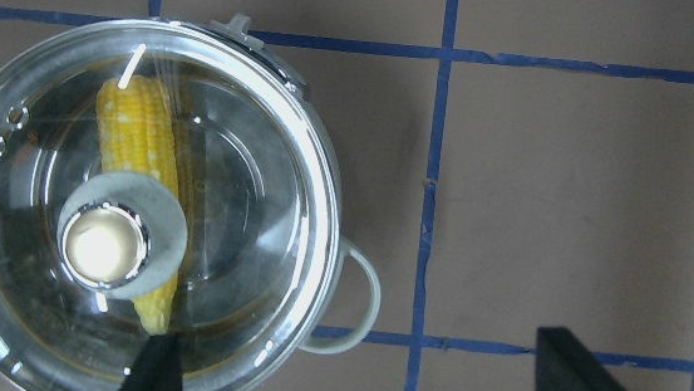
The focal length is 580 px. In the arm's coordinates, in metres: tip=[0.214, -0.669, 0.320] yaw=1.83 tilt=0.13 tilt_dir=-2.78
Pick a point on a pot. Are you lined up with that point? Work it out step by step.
Pot: pixel (28, 181)
Where the gripper would land: (338, 242)
Error right in the picture ~ -0.201 m
Error up in the picture ~ 0.038 m
Picture right, in the arm's axes = (cos(yaw), sin(yaw)) = (cos(1.83), sin(1.83)) = (-0.256, 0.967)
Picture up, in the arm's axes = (-sin(yaw), cos(yaw)) = (-0.967, -0.256)
Move = error right * picture right + error up * picture up = -0.201 * (-0.256, 0.967) + 0.038 * (-0.967, -0.256) = (0.015, -0.204) m
Target = tip + move = (0.214, -0.669) + (0.015, -0.204) = (0.229, -0.873) m
Length of the move = sqrt(0.015**2 + (-0.204)**2) = 0.205 m
Lined up (within 0.02 m)? 0.205 >= 0.02, so no
